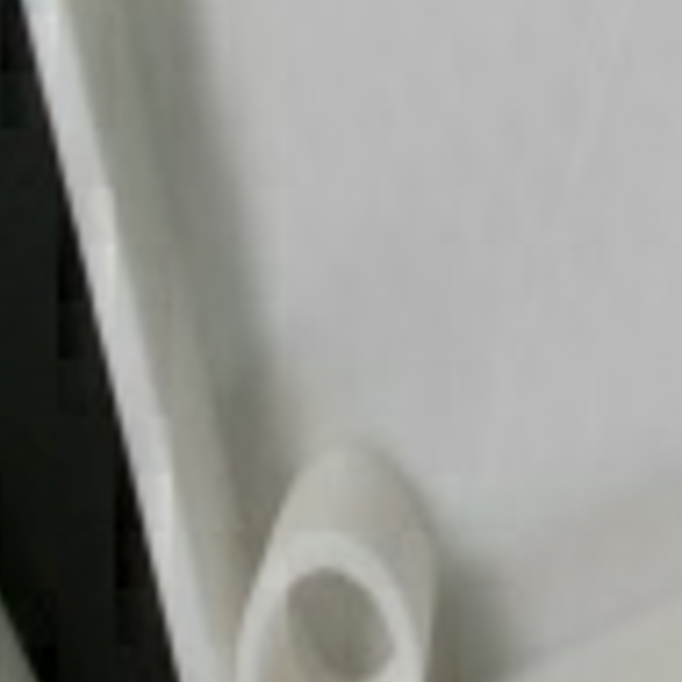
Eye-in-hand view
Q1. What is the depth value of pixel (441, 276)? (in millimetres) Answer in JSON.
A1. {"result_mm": 216}

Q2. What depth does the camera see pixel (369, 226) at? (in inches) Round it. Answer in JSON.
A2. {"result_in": 9}

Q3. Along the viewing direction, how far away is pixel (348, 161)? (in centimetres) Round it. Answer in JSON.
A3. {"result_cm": 22}

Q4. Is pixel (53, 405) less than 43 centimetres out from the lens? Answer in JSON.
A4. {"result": true}

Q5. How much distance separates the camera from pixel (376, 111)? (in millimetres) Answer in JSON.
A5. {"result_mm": 213}

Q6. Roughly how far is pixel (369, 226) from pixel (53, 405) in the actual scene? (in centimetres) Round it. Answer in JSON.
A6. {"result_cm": 7}

